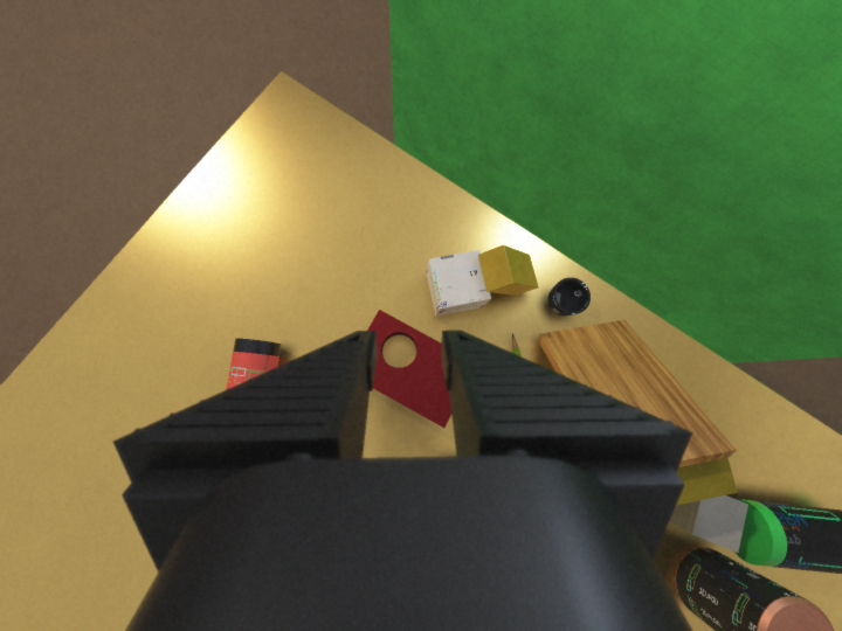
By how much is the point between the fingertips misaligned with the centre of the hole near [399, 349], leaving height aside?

about 0.025 meters

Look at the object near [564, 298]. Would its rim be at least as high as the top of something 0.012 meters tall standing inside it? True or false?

true

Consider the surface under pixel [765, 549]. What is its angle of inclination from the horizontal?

about 89 degrees

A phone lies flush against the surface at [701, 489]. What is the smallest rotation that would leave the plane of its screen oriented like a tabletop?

about 0 degrees

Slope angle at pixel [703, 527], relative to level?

about 0 degrees

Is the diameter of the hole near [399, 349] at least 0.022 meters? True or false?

true

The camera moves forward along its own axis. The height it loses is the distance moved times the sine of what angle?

about 80 degrees

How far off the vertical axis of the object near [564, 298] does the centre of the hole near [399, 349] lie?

about 0.223 meters

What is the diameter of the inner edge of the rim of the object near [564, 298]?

about 0.041 meters

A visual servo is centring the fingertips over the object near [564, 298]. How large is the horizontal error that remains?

about 0.226 meters

